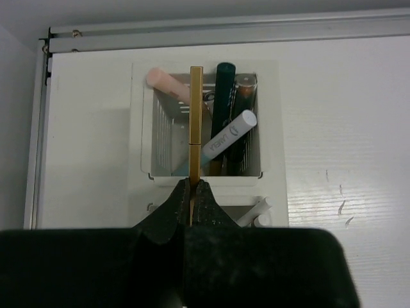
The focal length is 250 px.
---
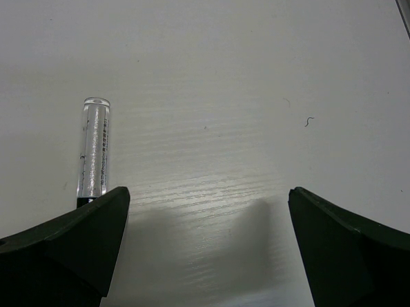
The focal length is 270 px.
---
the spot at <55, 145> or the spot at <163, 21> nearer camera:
the spot at <55, 145>
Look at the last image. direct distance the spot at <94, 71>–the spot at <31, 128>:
4.9 cm
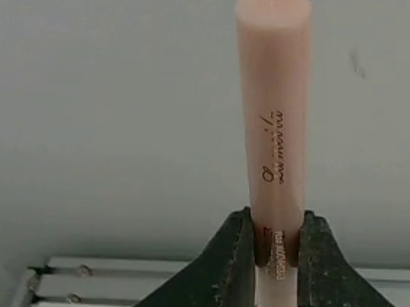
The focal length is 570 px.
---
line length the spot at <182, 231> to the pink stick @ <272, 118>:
41.9 cm
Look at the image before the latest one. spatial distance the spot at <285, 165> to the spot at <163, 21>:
12.9 cm
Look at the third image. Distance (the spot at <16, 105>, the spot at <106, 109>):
6.8 cm
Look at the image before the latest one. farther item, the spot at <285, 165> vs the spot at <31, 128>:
the spot at <285, 165>
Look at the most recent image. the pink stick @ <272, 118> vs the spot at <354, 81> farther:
the spot at <354, 81>
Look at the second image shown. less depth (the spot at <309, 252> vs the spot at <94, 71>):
the spot at <309, 252>
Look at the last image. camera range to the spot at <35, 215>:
54.8 cm
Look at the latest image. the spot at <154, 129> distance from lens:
43.2 cm
